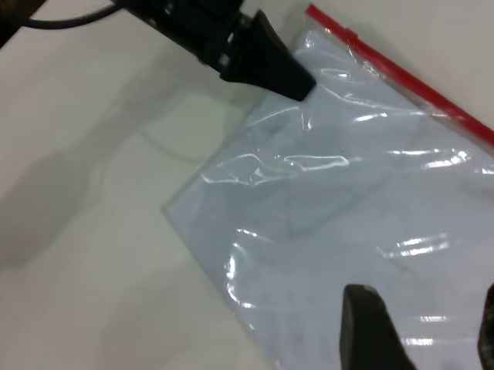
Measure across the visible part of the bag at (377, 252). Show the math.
Actual span ≈ 25.3 cm
Edges: (231, 139), (478, 330)
Span in the image = √((478 − 231)² + (330 − 139)²) = 312 px
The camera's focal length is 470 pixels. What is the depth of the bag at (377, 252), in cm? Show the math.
Distance = focal length × actual span / span in the image = 470 × 25.3 / 312 = 38.1 cm
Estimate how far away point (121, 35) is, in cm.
58.2
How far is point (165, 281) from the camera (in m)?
0.412
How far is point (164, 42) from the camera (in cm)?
54.3
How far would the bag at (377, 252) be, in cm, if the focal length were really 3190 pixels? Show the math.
Distance = focal length × actual span / span in the image = 3190 × 25.3 / 312 = 258.7 cm
